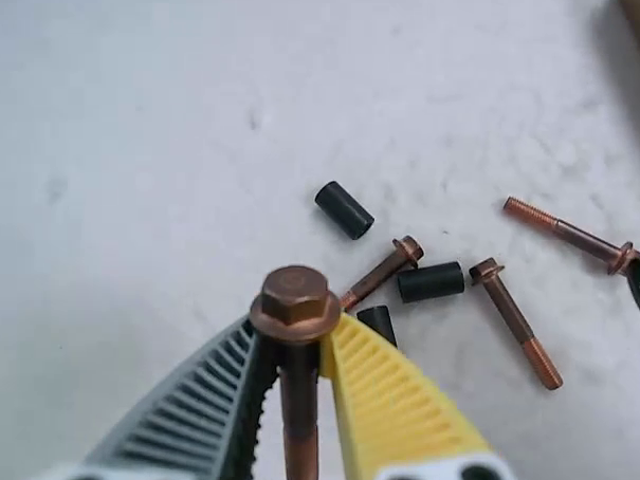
<question>Roughly how far is the copper bolt near <298, 404> from the point at <238, 348> in the actual scene? (in inches) A rough figure will do. Just the number.</question>
<answer>1</answer>
<question>Does the copper bolt near <298, 404> lie farther from the camera than the point at <83, 411>? Answer yes or no.</question>
<answer>No</answer>
<question>which is deeper the point at <555, 324> or the point at <136, 476></question>
<answer>point at <555, 324></answer>
<question>In this picture, how far from the camera is the point at <143, 19>? (in inches) A rough figure will do. Just the number.</question>
<answer>15</answer>
